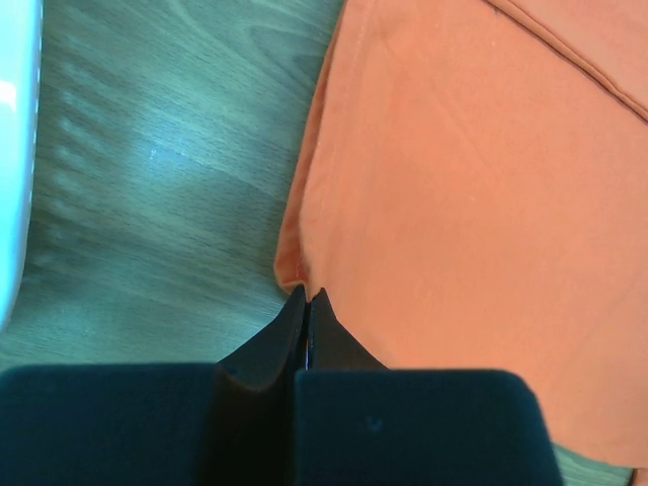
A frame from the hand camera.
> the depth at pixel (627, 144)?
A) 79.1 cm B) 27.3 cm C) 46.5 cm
B)
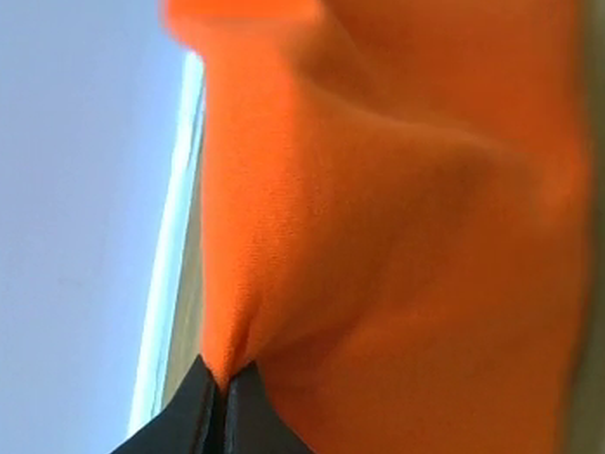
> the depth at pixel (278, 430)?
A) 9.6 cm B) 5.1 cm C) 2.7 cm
A)
